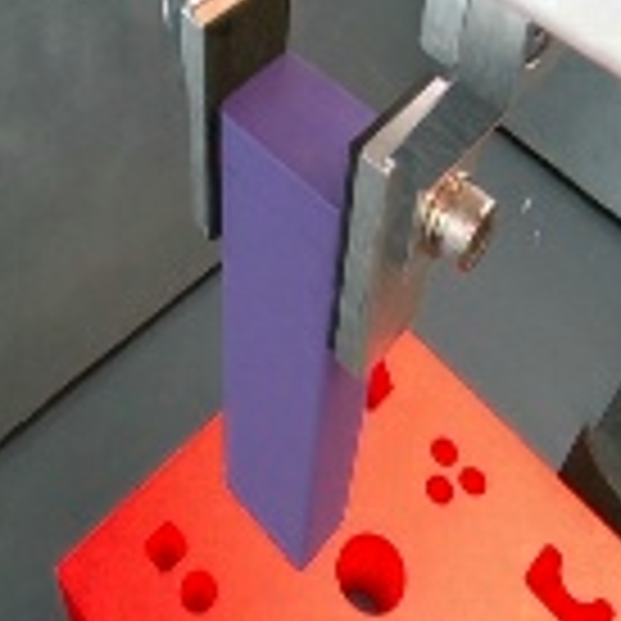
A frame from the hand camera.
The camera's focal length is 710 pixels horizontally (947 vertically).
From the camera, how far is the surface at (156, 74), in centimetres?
47.5 centimetres
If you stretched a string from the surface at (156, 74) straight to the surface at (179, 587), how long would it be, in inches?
10.3 inches
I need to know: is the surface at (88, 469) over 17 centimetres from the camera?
yes
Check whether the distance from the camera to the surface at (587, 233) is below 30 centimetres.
no
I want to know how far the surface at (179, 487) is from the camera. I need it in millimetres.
365 millimetres
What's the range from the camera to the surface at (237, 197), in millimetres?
151 millimetres
